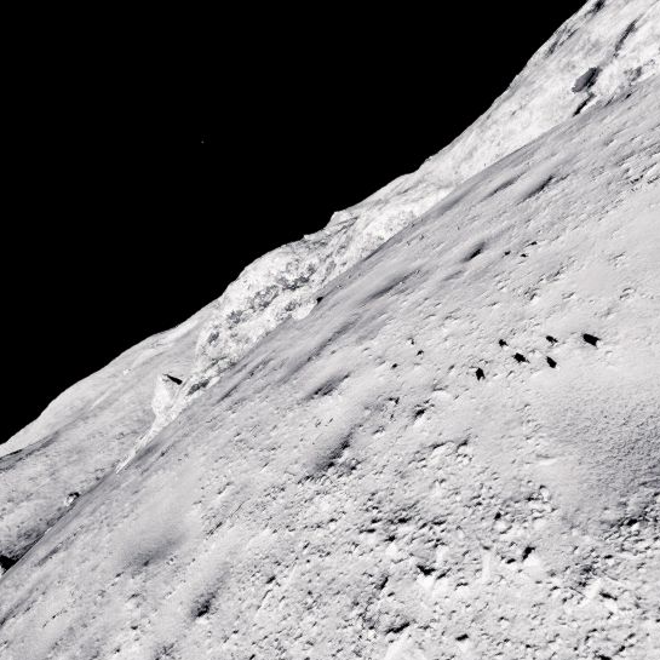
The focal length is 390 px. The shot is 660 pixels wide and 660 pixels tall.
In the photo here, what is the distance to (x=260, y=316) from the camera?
10.5 metres

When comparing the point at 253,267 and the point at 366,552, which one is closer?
the point at 366,552

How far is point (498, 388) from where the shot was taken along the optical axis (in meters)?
2.65

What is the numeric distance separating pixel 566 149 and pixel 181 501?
6.73m

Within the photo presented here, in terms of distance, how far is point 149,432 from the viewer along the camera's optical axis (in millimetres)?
9713

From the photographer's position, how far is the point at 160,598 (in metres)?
3.50

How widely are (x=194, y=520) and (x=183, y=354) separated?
2837 inches

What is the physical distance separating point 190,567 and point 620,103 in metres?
7.65

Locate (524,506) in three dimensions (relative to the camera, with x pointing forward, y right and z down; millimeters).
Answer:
(1987, 997, 896)

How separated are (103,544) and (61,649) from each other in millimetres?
1326

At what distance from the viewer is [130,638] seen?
3372 millimetres

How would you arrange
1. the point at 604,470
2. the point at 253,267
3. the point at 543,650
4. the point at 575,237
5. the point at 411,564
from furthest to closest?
the point at 253,267, the point at 575,237, the point at 411,564, the point at 604,470, the point at 543,650

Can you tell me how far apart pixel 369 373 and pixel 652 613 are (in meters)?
2.65

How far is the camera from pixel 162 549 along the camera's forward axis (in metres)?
4.08

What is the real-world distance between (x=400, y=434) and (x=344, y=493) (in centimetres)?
59

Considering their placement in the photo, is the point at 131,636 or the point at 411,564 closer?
the point at 411,564

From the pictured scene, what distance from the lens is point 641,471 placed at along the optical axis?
1745 millimetres

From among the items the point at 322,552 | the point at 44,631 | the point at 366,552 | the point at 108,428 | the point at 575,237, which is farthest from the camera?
the point at 108,428

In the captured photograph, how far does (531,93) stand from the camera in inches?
299

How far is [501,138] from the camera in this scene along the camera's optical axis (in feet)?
25.0

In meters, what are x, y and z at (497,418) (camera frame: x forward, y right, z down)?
(2.48, 1.08, 0.56)

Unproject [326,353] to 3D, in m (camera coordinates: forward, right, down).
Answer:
(5.14, -0.04, 0.29)
